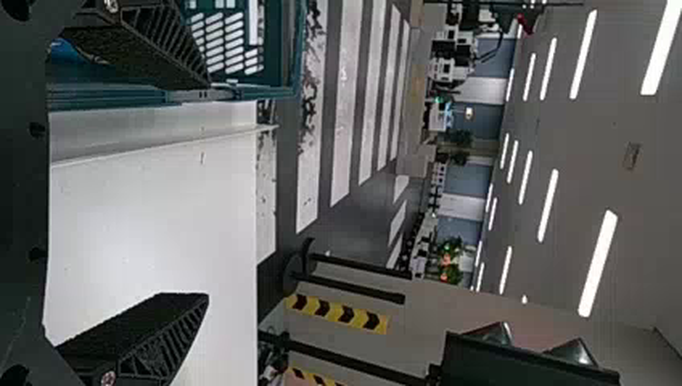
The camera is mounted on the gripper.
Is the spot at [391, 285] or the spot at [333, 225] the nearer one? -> the spot at [391, 285]
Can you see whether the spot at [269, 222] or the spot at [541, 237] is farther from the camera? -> the spot at [541, 237]
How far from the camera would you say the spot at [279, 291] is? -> 2.6 meters
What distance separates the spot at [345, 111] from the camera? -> 3.4 meters
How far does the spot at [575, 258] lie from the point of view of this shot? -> 4.3 meters
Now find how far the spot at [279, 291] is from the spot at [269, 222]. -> 0.6 meters
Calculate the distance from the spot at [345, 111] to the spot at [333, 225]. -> 1.1 meters
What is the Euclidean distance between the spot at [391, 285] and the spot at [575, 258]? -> 2.8 meters
